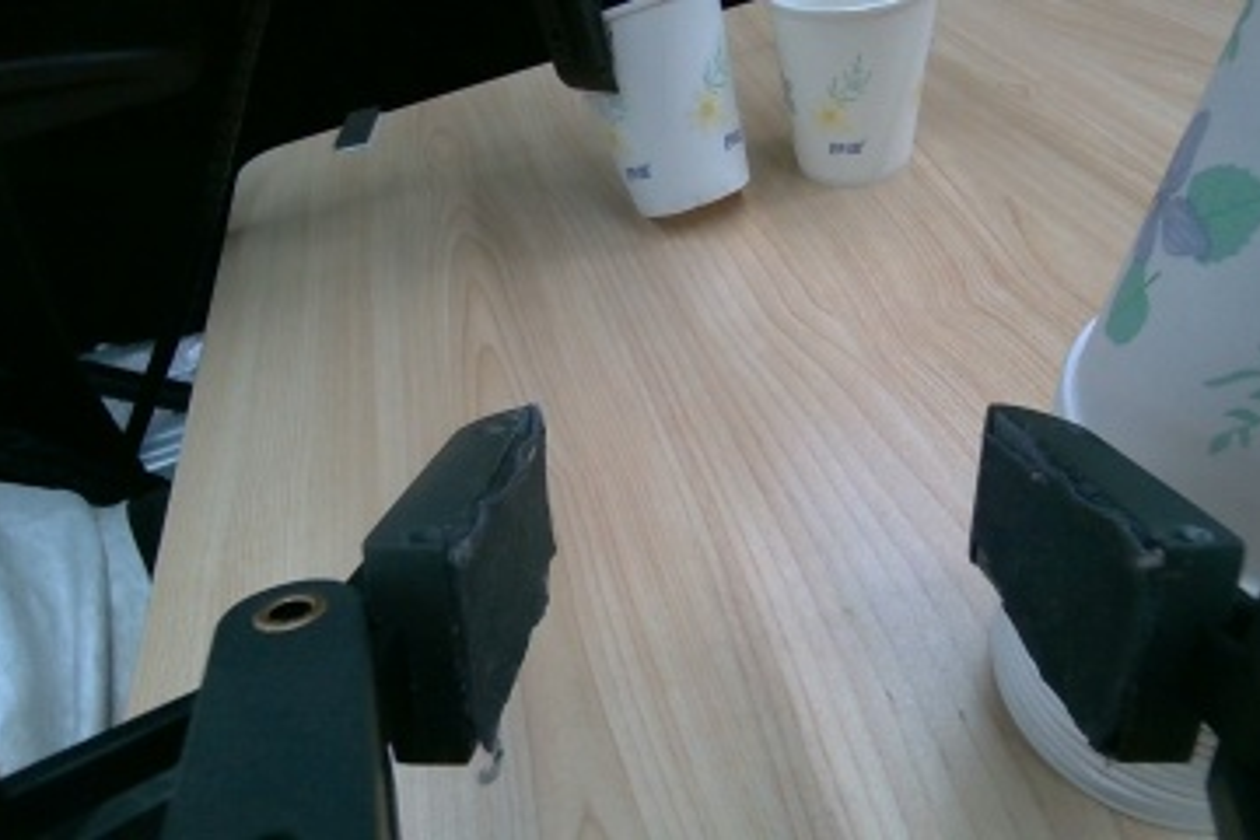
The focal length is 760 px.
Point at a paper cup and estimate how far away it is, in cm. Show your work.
Location: (670, 113)
Opposite edges: (603, 116), (734, 94)
Size in pixels = sqrt((734 - 603)^2 + (116 - 94)^2) = 133 px
Physical size ≈ 5.4 cm
Distance = focal length * physical size / size in pixels = 760 * 5.4 / 133 = 30.9 cm
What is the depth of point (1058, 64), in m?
0.386
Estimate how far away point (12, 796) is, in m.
0.060
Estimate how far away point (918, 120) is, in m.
0.372
